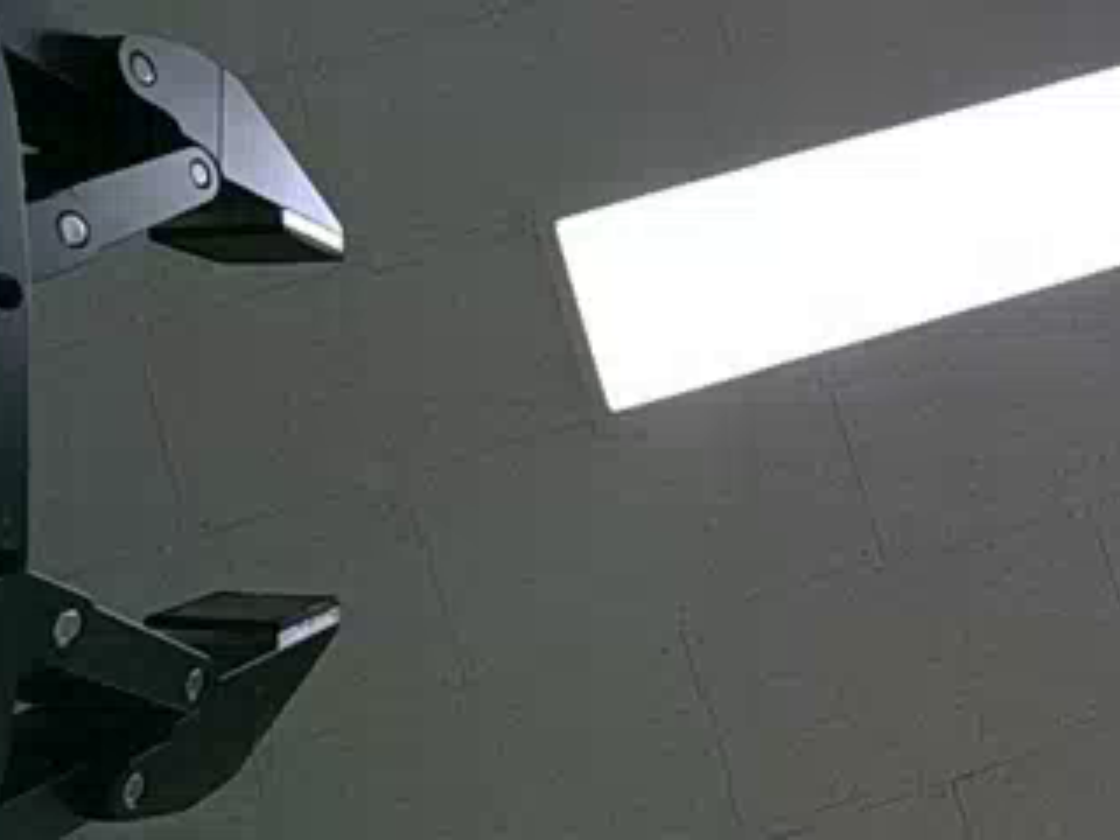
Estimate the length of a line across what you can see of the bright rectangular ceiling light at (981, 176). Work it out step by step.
Actual size: about 28.2 cm
Endpoints: (962, 108), (1016, 297)
Size in pixels = sqrt((1016 - 962)^2 + (297 - 108)^2) = 197 px
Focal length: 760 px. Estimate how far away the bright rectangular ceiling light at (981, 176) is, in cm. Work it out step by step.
Distance = focal length * actual size / size in pixels = 760 * 28.2 / 197 = 108.8 cm
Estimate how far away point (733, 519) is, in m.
1.023
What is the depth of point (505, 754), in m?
0.988
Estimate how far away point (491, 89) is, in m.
1.048
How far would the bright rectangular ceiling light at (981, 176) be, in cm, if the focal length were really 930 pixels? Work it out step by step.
Distance = focal length * actual size / size in pixels = 930 * 28.2 / 197 = 133.1 cm
